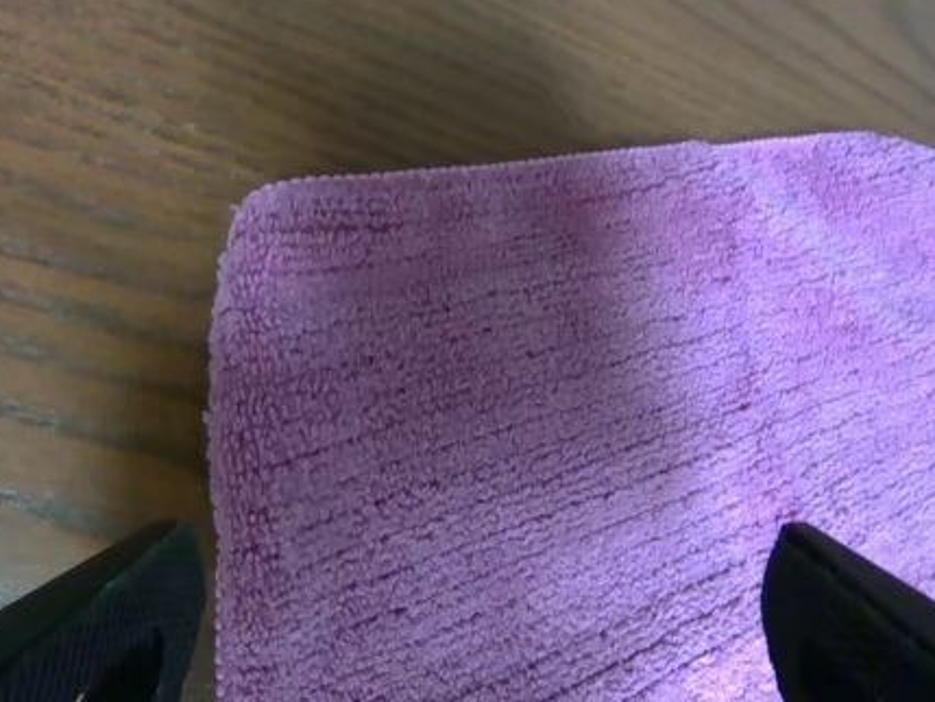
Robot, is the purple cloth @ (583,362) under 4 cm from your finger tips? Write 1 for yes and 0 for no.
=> 0
